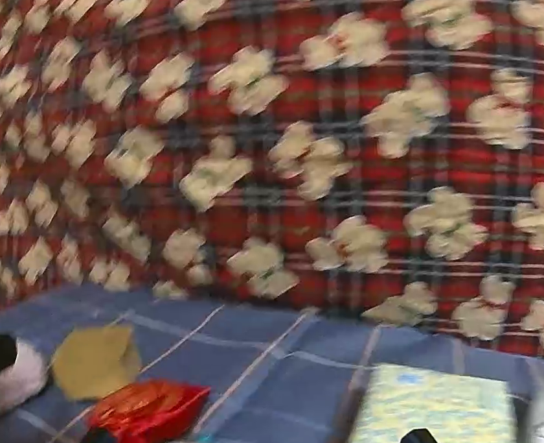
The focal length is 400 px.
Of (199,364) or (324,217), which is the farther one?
(324,217)

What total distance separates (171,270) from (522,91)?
0.450 m

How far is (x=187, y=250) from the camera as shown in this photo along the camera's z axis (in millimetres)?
467

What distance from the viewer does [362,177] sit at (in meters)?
0.380

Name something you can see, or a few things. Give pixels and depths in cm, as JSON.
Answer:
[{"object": "red bag", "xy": [149, 412], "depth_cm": 19.5}, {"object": "tissue pack", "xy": [453, 408], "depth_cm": 18.3}]

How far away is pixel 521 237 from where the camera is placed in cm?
34.2

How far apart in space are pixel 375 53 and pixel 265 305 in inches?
11.75

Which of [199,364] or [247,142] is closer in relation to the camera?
[199,364]

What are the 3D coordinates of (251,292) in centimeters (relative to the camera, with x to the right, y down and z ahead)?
(-2.3, 8.2, 45.3)

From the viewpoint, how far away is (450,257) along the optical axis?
36.9cm

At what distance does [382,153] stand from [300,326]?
0.197 m

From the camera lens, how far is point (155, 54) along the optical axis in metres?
0.423

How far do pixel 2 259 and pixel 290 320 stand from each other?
0.563 meters

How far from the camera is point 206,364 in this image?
32.8 cm

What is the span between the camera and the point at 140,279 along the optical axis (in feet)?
1.733

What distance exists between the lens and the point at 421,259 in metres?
0.380

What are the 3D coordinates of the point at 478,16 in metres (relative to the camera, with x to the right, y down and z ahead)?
(0.192, -0.209, 0.309)

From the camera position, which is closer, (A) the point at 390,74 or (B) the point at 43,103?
(A) the point at 390,74
